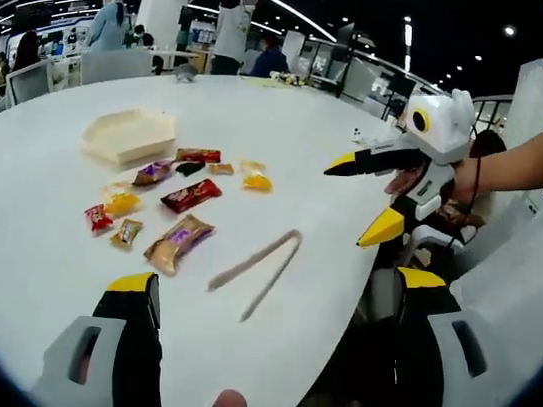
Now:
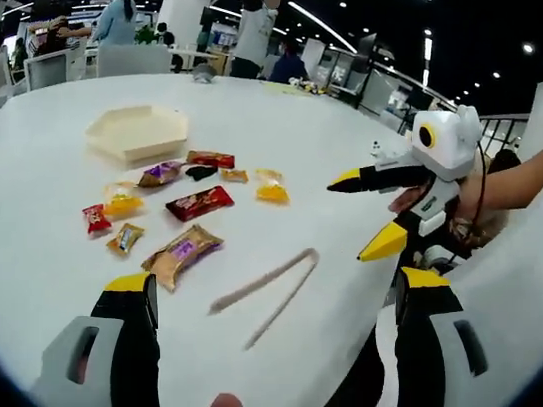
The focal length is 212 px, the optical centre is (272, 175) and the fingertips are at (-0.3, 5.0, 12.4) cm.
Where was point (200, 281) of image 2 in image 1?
[197, 263]
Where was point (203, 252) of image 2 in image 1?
[197, 238]
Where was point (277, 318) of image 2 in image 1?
[269, 292]
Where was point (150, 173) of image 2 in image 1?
[144, 172]
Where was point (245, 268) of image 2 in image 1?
[236, 250]
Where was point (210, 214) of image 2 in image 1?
[201, 205]
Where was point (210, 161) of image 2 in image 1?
[198, 157]
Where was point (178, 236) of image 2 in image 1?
[174, 226]
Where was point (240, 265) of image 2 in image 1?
[231, 247]
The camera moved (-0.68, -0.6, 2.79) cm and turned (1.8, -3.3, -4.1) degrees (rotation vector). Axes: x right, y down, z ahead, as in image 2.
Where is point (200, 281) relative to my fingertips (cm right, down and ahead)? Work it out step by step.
In image 1: (197, 263)
Lens distortion: too large to triangulate
Depth by eye ≈ 18.0 cm
Right of the camera ≈ -7.0 cm
Down from the camera ≈ 10.4 cm
Offset = (right, down, depth) − fingertips = (-7.0, 10.4, 18.0) − (-0.3, 5.0, 12.4) = (-6.7, 5.4, 5.6) cm
Between the fingers? no
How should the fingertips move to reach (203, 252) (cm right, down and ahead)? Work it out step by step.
In image 1: (197, 238)
Lens distortion: too large to triangulate
Depth by eye ≈ 20.7 cm
Right of the camera ≈ -7.3 cm
Down from the camera ≈ 8.2 cm
Offset = (right, down, depth) − fingertips = (-7.3, 8.2, 20.7) − (-0.3, 5.0, 12.4) = (-7.0, 3.2, 8.3) cm
Between the fingers? no
